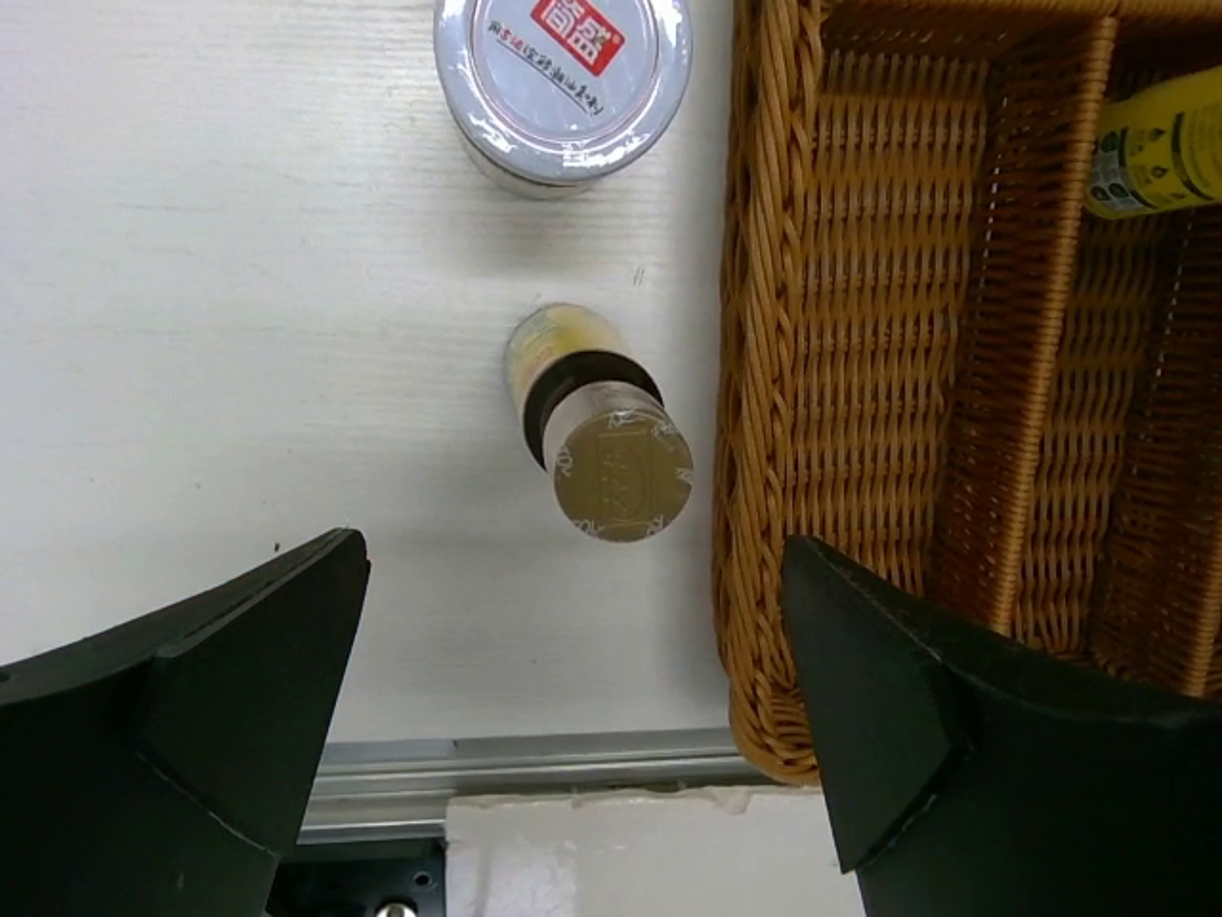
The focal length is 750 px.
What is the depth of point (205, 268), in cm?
26.4
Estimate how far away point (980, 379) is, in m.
0.28
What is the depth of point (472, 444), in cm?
29.5
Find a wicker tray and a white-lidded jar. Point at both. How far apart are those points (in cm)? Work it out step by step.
Wicker tray: pixel (909, 421), depth ≈ 30.8 cm
White-lidded jar: pixel (562, 86), depth ≈ 17.7 cm
Difference in the image plane ≈ 15.5 cm
Depth difference = 30.8 − 17.7 = 13.1 cm
Straight-line distance = √(difference in the image plane² + depth difference²) = √(15.5² + 13.1²) = 20.3 cm
